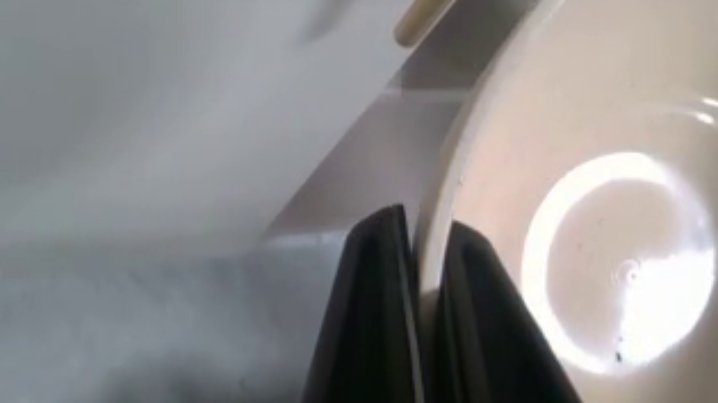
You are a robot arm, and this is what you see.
the spot at (x=5, y=181) camera depth ... 42.6 centimeters
the spot at (x=591, y=379) camera depth ... 16.8 centimeters
the spot at (x=197, y=401) observed depth ... 75.7 centimeters
the spot at (x=668, y=158) distance to camera ... 16.9 centimeters
